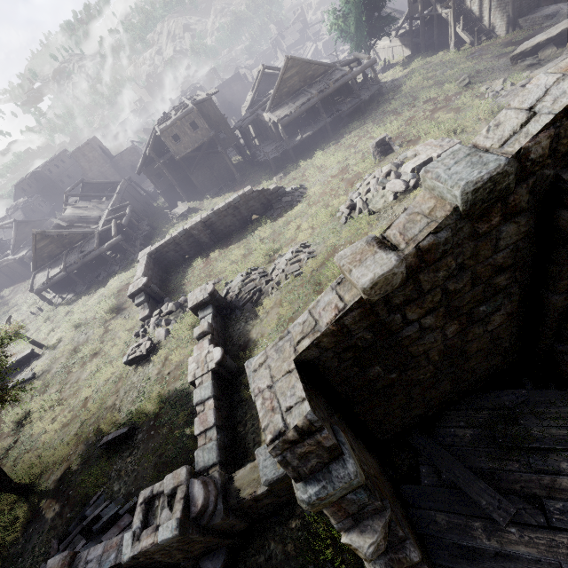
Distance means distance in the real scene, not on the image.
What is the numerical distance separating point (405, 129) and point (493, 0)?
68.9 ft

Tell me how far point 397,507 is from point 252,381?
363cm

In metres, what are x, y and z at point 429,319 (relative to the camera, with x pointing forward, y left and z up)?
(4.41, -2.27, -0.56)

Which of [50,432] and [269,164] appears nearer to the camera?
[50,432]

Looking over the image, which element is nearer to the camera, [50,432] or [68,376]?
[50,432]

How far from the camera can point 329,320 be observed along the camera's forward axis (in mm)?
3885

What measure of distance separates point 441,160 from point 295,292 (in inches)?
415

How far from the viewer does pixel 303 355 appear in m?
4.05

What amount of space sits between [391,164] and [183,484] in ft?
53.1

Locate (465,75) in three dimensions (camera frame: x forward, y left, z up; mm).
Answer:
(21359, -13650, 15652)

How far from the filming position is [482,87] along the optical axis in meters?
19.9

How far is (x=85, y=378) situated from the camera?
17.4 metres

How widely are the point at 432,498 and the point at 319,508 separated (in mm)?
3549

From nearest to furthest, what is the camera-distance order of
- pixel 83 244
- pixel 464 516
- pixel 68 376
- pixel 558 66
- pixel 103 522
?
pixel 558 66, pixel 464 516, pixel 103 522, pixel 68 376, pixel 83 244

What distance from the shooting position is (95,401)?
15.3 meters

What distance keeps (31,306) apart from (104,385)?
25242 millimetres

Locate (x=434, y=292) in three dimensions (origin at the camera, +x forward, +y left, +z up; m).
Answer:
(4.05, -2.15, -0.12)

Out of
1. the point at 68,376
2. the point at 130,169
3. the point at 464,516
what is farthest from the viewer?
the point at 130,169

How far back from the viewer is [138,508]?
652 centimetres

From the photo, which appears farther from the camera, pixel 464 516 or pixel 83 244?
pixel 83 244

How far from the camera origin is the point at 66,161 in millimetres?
64125

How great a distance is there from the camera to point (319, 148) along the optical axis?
96.6ft

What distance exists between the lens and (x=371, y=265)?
11.7 ft
